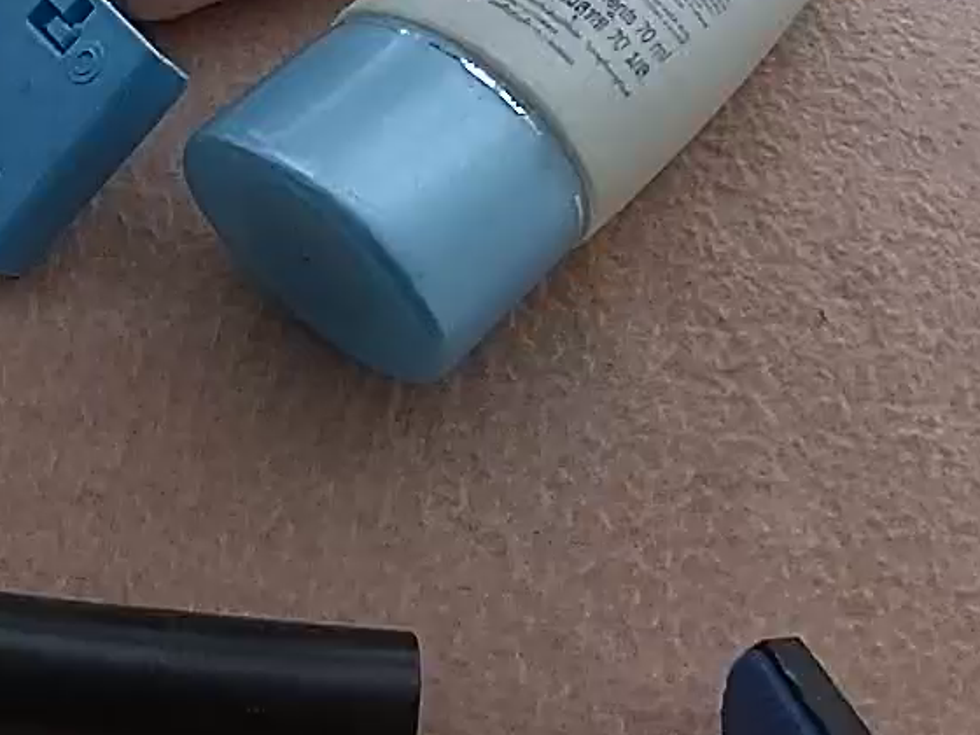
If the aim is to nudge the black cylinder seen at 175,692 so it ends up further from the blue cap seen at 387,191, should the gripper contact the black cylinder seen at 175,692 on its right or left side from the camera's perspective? right
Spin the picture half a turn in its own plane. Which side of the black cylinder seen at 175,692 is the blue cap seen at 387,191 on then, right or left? left
